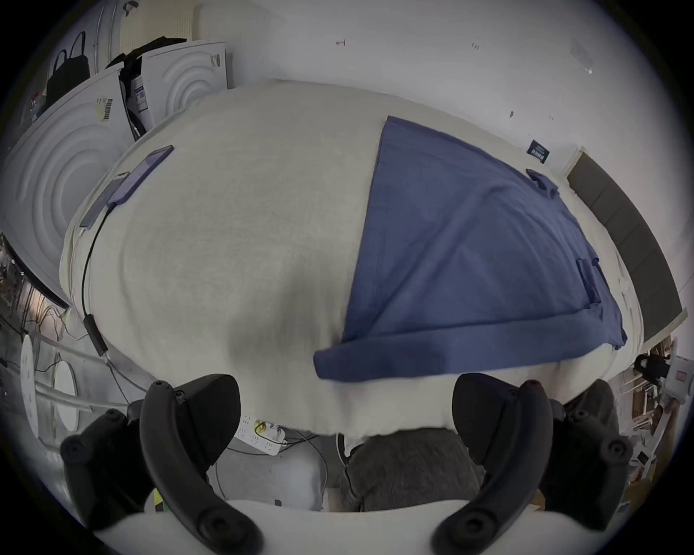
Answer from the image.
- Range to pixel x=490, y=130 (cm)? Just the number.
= 76.0
